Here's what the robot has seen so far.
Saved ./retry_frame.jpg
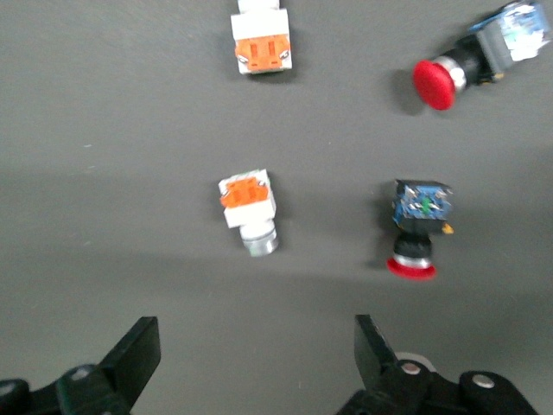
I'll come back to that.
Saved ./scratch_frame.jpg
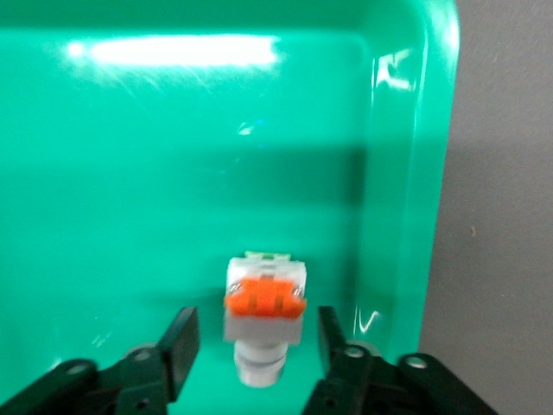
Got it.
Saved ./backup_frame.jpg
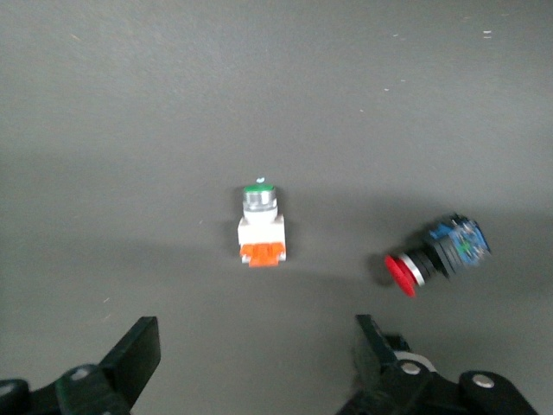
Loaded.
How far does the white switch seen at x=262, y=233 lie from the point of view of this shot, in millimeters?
267
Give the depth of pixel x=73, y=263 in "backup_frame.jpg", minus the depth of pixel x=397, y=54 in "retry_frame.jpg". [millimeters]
57
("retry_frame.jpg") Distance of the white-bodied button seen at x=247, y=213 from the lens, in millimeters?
253
